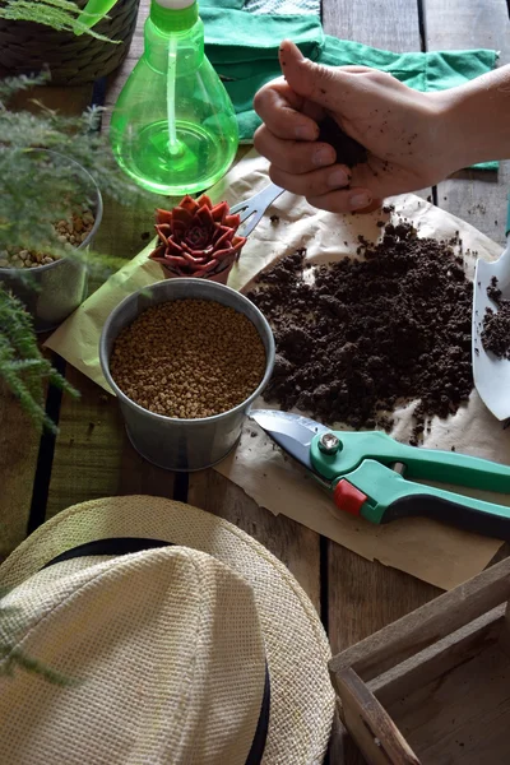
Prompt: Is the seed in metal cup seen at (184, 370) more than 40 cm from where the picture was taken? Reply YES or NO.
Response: YES

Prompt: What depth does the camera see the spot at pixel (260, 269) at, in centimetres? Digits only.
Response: 89.4

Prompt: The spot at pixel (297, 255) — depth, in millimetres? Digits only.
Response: 896

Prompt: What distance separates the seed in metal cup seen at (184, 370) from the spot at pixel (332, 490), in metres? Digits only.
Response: 0.114

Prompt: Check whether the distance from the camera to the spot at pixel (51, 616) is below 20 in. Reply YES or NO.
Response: NO

